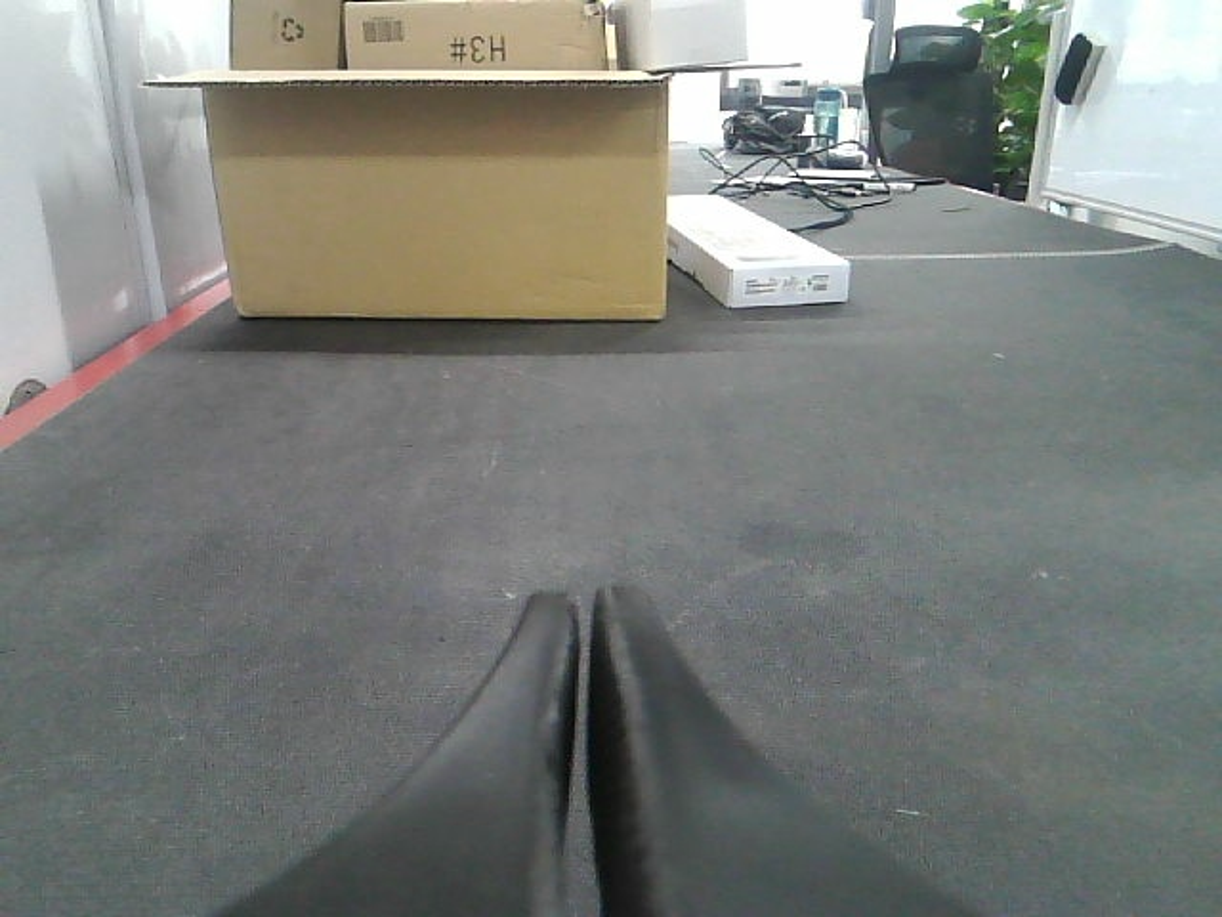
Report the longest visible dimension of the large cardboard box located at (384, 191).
~43.9 cm
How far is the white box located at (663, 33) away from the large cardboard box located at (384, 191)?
~30.7 cm
